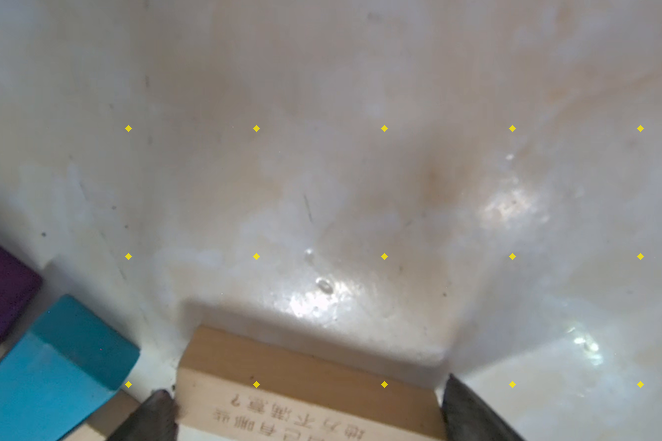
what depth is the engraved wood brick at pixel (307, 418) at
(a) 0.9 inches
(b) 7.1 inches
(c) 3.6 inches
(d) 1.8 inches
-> (c) 3.6 inches
